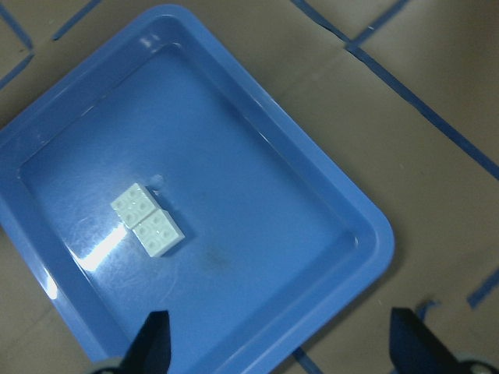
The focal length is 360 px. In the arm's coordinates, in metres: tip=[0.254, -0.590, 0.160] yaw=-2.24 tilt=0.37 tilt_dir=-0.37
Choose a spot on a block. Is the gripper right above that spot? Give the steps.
Block: at (158, 233)
Going straight down, the gripper lands at: (288, 301)
Offset right in the image ~ -0.115 m
Offset up in the image ~ 0.061 m
Image right, in the arm's axes = (cos(yaw), sin(yaw)) = (cos(-2.24), sin(-2.24)) = (-0.620, -0.784)
Image up, in the arm's axes = (-sin(yaw), cos(yaw)) = (0.784, -0.620)
Move = offset right * image right + offset up * image up = -0.115 * (-0.620, -0.784) + 0.061 * (0.784, -0.620) = (0.119, 0.052) m
Goal = tip + move = (0.254, -0.590) + (0.119, 0.052) = (0.373, -0.538) m
Distance to move = sqrt(0.119**2 + 0.052**2) = 0.130 m
Lined up (within 0.02 m)? 0.130 >= 0.02, so no
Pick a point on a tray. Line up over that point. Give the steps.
Tray: at (160, 111)
Going straight down, the gripper lands at: (288, 301)
Offset right in the image ~ -0.123 m
Offset up in the image ~ 0.188 m
Image right, in the arm's axes = (cos(yaw), sin(yaw)) = (cos(-2.24), sin(-2.24)) = (-0.620, -0.784)
Image up, in the arm's axes = (-sin(yaw), cos(yaw)) = (0.784, -0.620)
Move = offset right * image right + offset up * image up = -0.123 * (-0.620, -0.784) + 0.188 * (0.784, -0.620) = (0.224, -0.020) m
Goal = tip + move = (0.254, -0.590) + (0.224, -0.020) = (0.478, -0.610) m
Distance to move = sqrt(0.224**2 + (-0.020)**2) = 0.225 m
Lined up before moving (within 0.02 m)? 0.225 >= 0.02, so no
